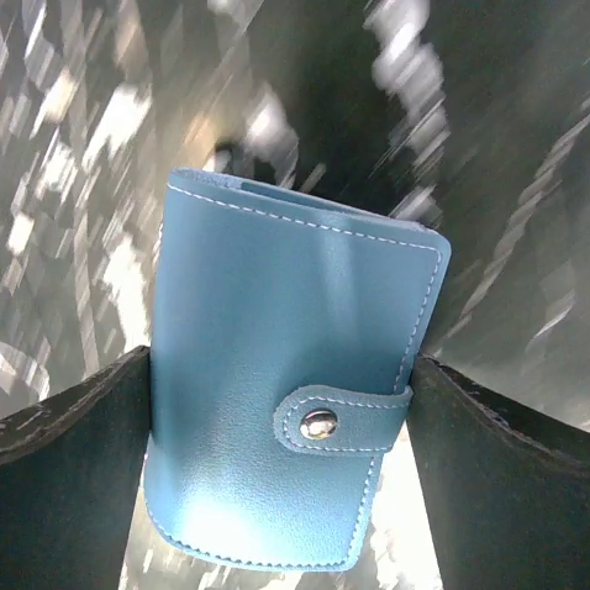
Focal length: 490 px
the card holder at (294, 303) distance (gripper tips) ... 33 mm
